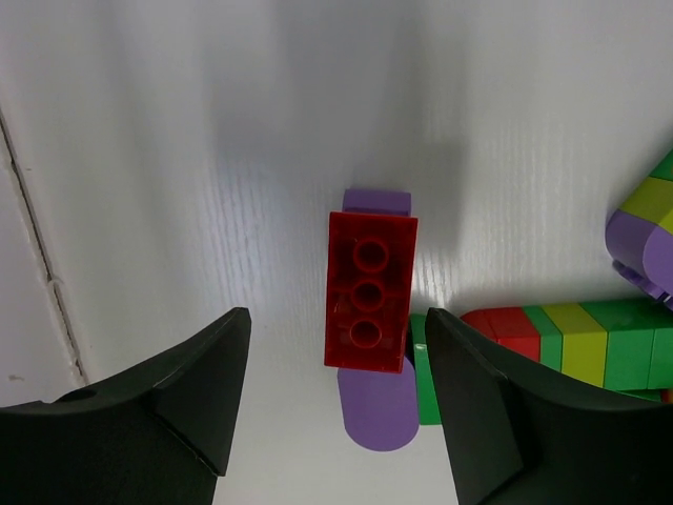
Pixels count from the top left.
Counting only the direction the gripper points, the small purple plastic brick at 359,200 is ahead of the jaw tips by 2.5 inches.
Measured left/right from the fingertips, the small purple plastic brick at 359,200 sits 0.4 inches to the right.
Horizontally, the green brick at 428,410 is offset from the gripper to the right.
